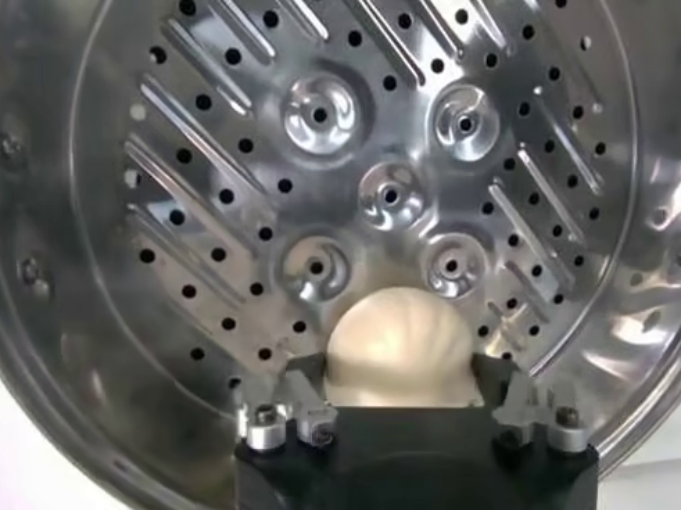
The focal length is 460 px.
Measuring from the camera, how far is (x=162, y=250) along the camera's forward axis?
0.213 meters

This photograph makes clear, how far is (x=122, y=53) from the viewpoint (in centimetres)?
18.5

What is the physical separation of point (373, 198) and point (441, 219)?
0.122 ft

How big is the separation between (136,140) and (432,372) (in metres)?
0.164

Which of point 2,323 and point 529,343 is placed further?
point 529,343

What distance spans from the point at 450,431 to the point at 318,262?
10.9cm

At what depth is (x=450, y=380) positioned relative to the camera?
0.209m

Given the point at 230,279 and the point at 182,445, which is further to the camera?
the point at 230,279

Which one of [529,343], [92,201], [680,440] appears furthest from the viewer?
[680,440]

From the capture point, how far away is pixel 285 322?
0.234 m

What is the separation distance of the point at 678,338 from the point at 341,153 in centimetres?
18.0

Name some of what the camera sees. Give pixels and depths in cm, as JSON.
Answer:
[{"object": "perforated tray", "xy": [389, 180], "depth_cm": 21.9}]

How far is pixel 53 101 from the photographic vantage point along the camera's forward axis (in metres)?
0.169

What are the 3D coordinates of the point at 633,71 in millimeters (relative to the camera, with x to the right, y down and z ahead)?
(152, -95, 222)

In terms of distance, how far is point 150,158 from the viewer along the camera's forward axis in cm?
20.2

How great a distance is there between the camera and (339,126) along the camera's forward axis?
0.209 meters

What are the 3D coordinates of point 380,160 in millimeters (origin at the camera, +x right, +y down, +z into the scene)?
(20, -45, 216)

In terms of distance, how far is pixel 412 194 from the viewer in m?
0.222
